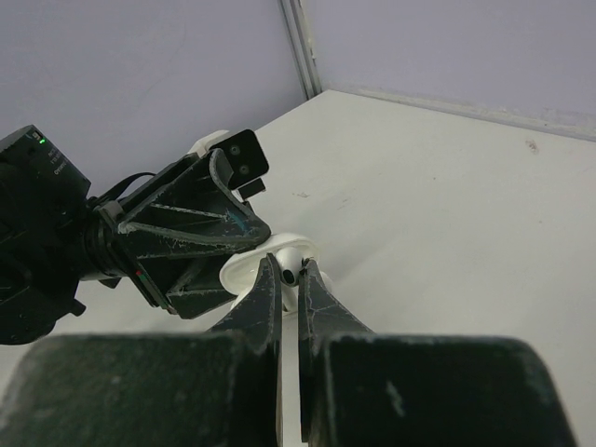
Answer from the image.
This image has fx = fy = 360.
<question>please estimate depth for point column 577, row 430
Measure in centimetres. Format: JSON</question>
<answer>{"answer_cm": 22.4}</answer>
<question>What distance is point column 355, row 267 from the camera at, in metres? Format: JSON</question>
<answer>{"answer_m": 0.378}</answer>
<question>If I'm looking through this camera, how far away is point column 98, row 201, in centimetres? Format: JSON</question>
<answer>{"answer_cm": 25.4}</answer>
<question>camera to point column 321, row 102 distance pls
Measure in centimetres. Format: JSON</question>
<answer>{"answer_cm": 73.0}</answer>
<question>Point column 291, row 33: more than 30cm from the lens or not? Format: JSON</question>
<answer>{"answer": true}</answer>
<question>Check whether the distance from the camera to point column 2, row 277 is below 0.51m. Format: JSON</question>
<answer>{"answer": true}</answer>
